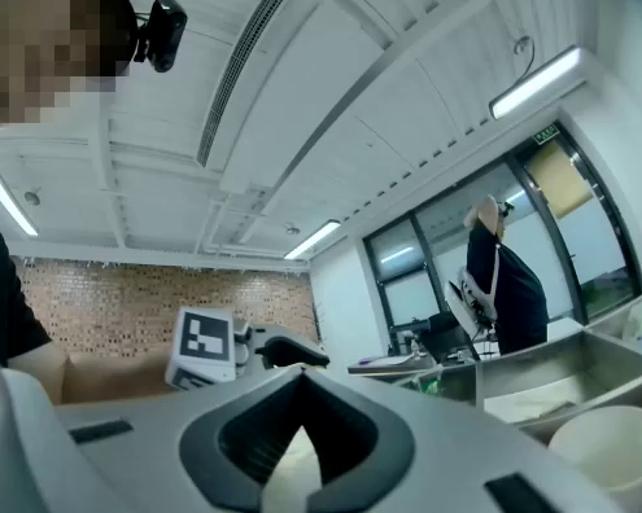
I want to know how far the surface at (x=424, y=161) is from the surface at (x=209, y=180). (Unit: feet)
about 9.5 feet
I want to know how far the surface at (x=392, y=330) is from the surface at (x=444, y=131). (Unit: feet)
about 9.8 feet
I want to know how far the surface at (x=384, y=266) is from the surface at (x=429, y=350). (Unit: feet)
about 6.5 feet
